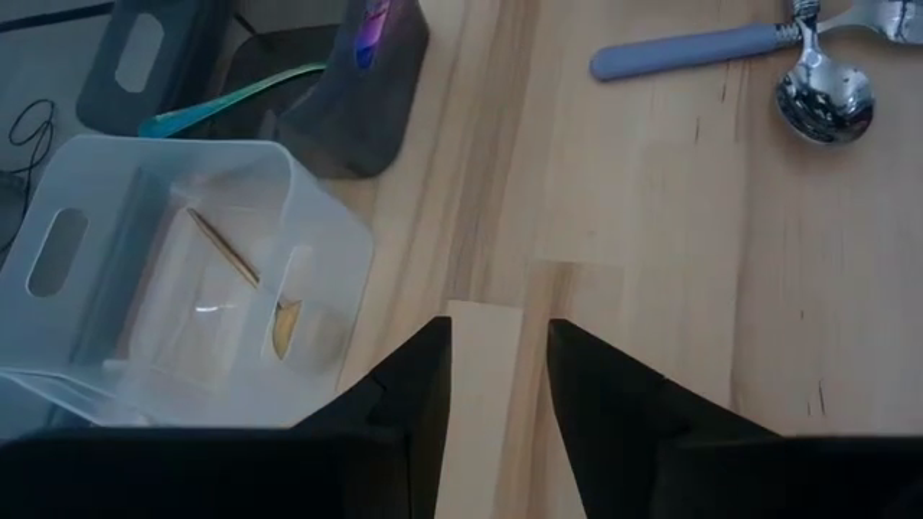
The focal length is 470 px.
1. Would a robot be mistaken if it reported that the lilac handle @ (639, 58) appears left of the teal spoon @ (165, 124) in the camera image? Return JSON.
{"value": "yes"}
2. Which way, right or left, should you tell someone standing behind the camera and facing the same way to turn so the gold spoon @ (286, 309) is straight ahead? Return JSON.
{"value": "left"}
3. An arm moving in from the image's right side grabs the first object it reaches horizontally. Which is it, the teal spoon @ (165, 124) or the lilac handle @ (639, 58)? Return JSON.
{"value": "the lilac handle"}
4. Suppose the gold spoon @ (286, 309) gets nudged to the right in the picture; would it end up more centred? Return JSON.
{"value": "yes"}
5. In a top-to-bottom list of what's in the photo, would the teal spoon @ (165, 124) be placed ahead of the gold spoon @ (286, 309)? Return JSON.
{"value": "yes"}
